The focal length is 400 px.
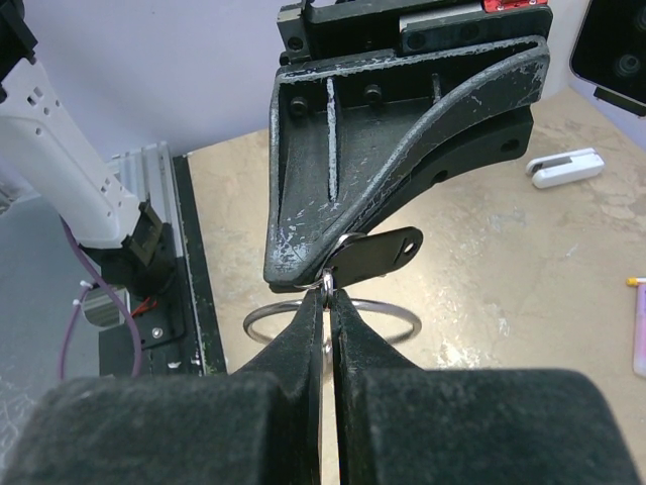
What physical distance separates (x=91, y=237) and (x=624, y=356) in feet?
2.03

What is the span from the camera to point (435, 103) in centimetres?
14.1

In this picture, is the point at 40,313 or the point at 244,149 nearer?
the point at 40,313

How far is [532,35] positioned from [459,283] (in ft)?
1.40

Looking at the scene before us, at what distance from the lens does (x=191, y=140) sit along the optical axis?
75.6 centimetres

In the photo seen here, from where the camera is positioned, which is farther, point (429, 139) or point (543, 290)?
point (543, 290)

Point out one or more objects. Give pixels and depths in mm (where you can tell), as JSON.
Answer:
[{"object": "keyring", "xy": [400, 315]}, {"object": "key", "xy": [386, 253], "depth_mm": 156}]

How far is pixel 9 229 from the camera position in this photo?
660 mm

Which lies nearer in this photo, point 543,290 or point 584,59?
point 584,59

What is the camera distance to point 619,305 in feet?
1.61

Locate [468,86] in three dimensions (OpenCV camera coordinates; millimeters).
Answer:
(47, -54, 132)

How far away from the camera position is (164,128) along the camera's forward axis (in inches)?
28.19

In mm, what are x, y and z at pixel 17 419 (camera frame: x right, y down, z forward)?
(-387, 213, 485)

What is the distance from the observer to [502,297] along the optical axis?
0.51 meters

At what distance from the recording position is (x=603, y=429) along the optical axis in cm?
3.1

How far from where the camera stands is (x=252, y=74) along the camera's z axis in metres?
0.69

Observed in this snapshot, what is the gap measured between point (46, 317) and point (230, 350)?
0.28 m

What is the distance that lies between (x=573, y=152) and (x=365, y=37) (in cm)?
57.6
